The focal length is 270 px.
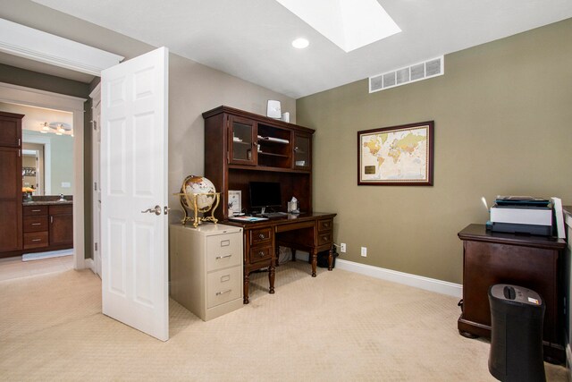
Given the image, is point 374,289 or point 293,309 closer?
point 293,309

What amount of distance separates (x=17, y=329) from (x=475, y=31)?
182 inches

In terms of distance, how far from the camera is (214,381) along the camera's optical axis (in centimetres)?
154

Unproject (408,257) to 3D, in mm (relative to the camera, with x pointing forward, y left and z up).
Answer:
(3123, -1437, -773)

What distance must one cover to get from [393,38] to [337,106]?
1256 mm

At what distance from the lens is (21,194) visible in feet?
13.5

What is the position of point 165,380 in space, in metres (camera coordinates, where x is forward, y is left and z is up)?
(1.55, 0.70, -1.10)

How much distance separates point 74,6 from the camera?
2.13 meters

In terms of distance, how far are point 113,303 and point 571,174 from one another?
157 inches

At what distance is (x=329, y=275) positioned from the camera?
347 cm

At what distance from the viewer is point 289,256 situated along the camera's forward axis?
415 centimetres

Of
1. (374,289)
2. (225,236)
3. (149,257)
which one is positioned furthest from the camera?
(374,289)

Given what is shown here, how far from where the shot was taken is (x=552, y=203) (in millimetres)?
2160

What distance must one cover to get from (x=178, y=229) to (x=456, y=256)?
2.86 metres

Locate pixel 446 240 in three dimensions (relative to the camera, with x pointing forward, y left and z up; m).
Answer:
(2.88, -1.73, -0.53)

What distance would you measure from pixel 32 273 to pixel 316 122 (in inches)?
171

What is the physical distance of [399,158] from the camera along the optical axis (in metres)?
3.17

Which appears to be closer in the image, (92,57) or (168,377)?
(168,377)

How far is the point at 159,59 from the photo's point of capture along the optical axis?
77.1 inches

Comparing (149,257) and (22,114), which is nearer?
(149,257)

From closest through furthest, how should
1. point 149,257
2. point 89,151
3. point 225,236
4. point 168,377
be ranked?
point 168,377 → point 149,257 → point 225,236 → point 89,151

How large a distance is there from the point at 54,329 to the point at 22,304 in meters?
0.81

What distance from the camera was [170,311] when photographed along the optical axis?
243 cm
